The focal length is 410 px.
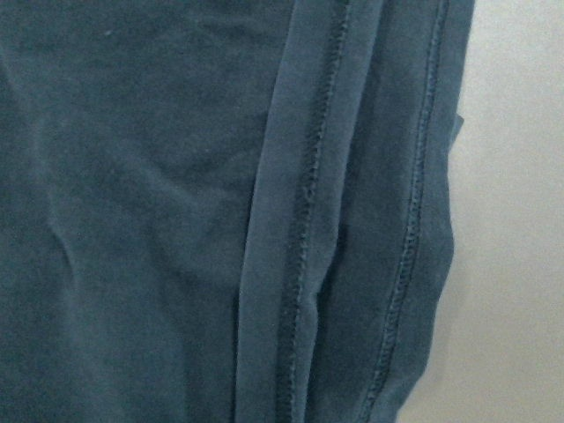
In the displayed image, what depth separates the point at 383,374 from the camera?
15.7cm

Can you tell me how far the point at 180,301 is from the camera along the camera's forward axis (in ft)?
0.475

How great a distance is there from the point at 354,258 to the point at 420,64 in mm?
80

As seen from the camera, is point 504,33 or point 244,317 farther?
point 504,33

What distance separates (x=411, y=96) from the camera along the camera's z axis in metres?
0.159

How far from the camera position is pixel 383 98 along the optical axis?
158mm

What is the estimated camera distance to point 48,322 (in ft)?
0.455

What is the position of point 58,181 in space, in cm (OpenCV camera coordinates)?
(-7.6, -1.0, 13.7)

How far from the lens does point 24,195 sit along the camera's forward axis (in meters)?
0.140

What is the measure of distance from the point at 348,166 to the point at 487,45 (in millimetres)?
83

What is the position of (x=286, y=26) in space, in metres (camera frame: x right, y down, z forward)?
(0.001, -0.069, 0.152)

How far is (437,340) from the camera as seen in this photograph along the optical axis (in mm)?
173

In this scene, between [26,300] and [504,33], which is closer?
[26,300]

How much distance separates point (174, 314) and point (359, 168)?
0.087 m

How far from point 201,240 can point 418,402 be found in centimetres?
11.5

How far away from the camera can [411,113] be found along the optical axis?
15.8cm

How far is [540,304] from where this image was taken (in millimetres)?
180

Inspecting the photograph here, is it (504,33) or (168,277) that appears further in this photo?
(504,33)

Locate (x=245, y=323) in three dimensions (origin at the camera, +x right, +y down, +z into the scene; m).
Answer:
(-0.014, 0.041, 0.148)

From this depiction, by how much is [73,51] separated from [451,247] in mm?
156

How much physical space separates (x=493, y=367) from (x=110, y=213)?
169mm
